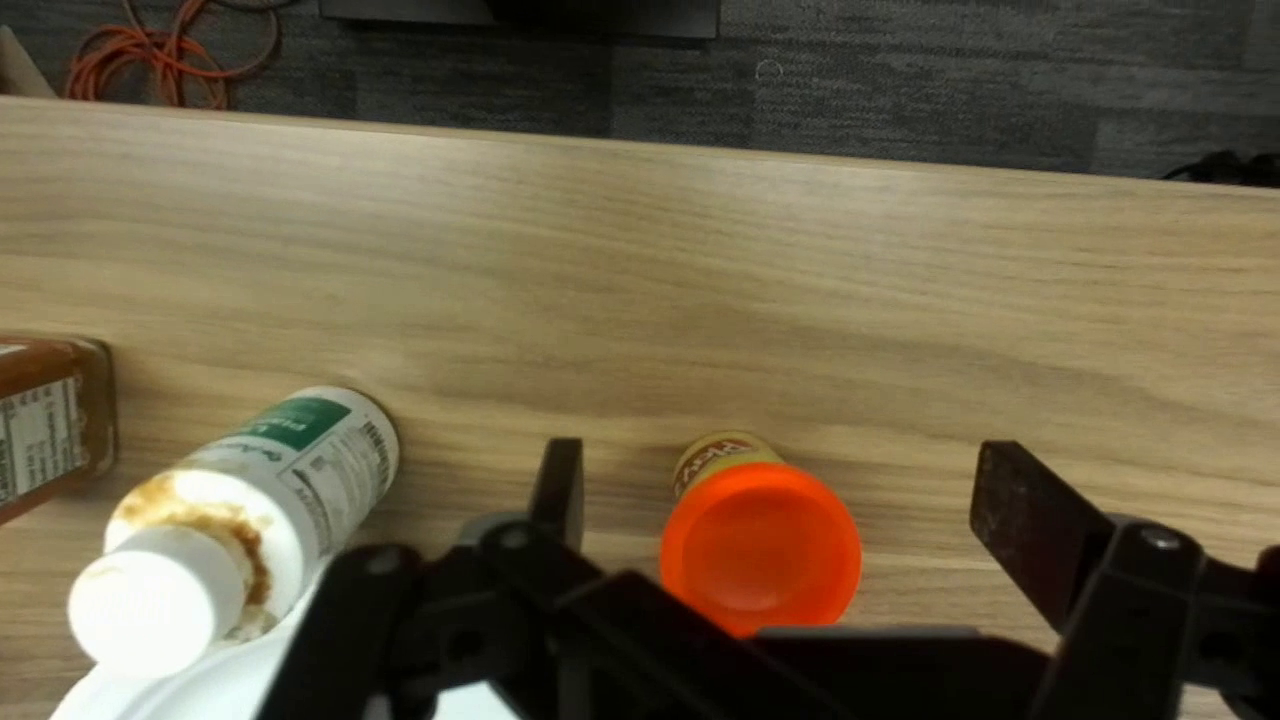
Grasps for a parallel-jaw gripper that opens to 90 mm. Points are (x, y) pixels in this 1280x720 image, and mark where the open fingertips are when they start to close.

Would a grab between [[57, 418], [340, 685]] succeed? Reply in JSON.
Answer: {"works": true}

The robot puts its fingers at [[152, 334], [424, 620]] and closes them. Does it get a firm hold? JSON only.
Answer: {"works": false, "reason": "slips"}

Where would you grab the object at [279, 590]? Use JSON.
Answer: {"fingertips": [[126, 431], [338, 627]]}

